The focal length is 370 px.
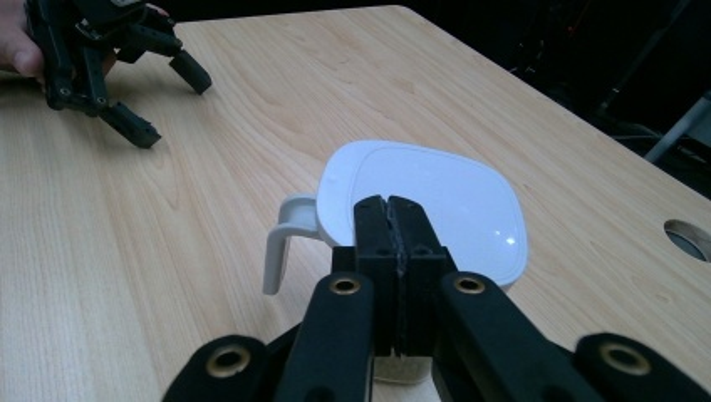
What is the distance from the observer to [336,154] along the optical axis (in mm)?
164

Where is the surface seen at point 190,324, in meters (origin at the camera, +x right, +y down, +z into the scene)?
(-0.099, 0.074, 0.217)

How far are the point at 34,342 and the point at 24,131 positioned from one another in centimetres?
19.7

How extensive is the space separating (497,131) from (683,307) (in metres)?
0.232

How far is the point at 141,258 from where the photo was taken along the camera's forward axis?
241mm

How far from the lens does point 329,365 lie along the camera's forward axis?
5.2 centimetres

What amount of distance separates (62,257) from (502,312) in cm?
27.4

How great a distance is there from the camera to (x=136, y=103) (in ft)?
1.143

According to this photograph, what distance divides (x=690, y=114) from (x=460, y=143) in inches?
56.83

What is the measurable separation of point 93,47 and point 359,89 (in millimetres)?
258

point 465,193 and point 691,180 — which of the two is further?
point 691,180

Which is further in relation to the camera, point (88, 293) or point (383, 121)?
point (383, 121)

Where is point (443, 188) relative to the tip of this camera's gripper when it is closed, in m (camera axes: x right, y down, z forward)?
(0.030, -0.012, 0.047)

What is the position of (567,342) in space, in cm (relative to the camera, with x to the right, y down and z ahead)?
(14.7, 9.8, 25.0)

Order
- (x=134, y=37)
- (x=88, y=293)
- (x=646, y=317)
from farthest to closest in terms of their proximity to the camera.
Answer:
(x=134, y=37)
(x=646, y=317)
(x=88, y=293)

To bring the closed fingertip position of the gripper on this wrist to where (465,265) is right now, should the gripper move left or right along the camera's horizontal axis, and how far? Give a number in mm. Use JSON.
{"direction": "right", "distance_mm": 32}

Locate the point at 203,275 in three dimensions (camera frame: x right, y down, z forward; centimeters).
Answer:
(-10.0, 4.9, 24.0)

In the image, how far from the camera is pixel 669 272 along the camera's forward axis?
31.1cm

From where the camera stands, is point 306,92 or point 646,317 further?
point 306,92

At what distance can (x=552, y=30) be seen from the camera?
1668 millimetres

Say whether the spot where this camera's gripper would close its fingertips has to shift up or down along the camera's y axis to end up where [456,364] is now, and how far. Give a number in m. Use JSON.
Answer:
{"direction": "down", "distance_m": 0.024}

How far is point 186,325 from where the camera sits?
216 millimetres

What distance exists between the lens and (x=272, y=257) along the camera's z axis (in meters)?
0.183

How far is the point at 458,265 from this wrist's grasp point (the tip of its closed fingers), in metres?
0.039

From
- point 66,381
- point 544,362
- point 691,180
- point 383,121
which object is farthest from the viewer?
point 691,180

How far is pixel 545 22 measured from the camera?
1.630m

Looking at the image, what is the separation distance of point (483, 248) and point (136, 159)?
0.285 m
